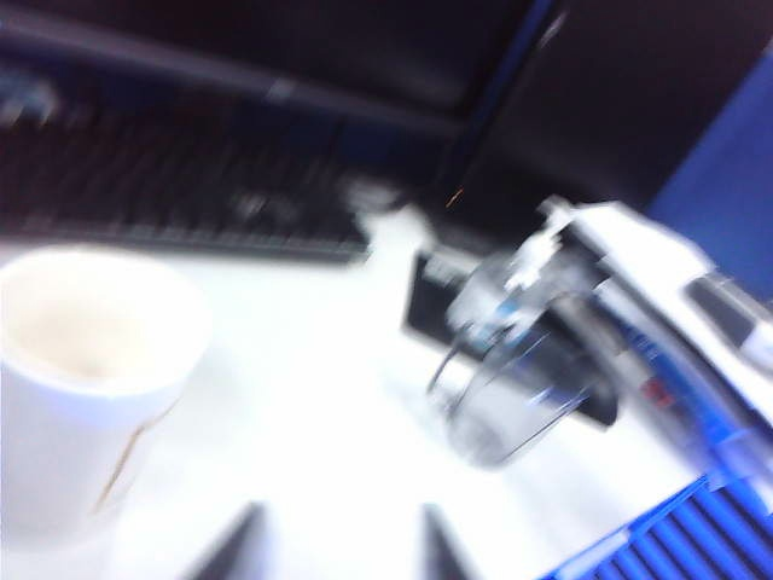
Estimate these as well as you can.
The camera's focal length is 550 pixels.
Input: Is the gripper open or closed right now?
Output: Open
Input: What's the approach-axis offset to the white ceramic cup at (83, 388) from the fingertips?
Output: 90mm
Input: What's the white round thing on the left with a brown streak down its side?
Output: A cup
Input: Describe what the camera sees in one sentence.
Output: A blurry view of a white desk with a white cup on the left, a dark keyboard at the back, a clear see-through object and white-and-dark equipment on the right, and something blue and ridged in the lower right corner.
